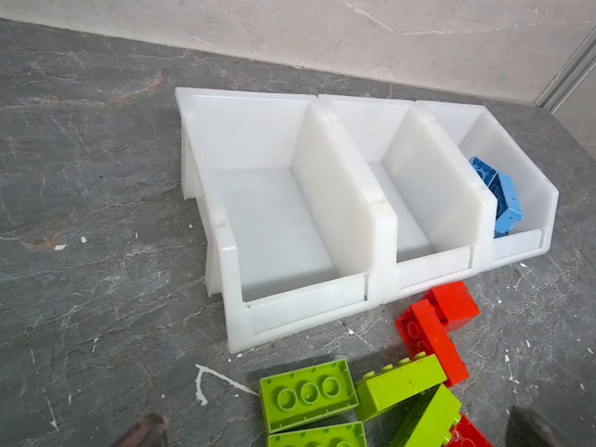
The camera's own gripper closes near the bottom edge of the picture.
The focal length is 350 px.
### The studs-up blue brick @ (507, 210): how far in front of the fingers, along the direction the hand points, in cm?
27.4 centimetres more.

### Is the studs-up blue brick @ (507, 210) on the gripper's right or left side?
Going by the photo, right.

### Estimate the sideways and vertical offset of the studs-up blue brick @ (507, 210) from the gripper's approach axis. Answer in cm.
Shift 17.6 centimetres right and 5.1 centimetres down.

